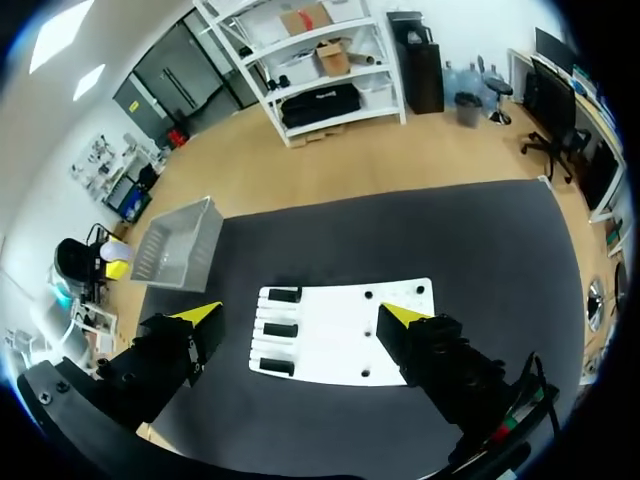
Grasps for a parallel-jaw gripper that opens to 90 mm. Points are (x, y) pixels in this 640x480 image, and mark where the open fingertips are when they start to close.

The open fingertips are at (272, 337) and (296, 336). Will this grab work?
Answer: No

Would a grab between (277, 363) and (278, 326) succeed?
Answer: No

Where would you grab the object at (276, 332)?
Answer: [[283, 343], [285, 319]]

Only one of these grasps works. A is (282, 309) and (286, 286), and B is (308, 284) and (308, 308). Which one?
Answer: A

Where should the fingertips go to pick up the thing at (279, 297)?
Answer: [[287, 309], [288, 286]]

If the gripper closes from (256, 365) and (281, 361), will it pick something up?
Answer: No

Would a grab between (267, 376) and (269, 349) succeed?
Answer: Yes

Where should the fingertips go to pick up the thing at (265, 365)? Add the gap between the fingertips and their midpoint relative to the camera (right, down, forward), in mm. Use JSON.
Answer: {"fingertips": [[277, 377], [282, 353]], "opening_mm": 44, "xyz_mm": [-45, 213, 290]}

